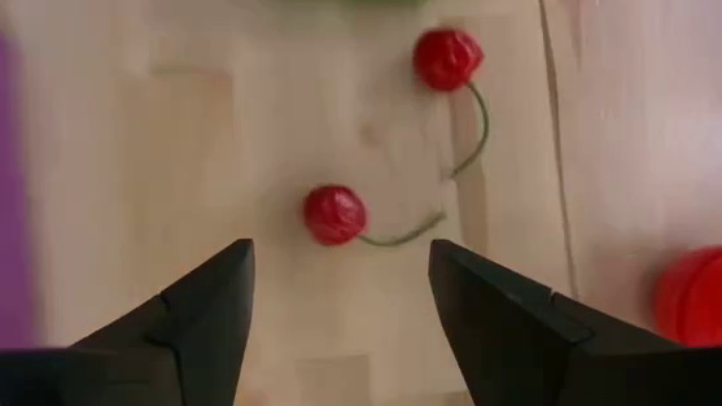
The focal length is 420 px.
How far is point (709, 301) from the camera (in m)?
0.162
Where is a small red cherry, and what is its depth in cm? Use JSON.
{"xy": [333, 206], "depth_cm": 16.4}
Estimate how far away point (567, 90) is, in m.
0.177
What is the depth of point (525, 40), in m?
0.177
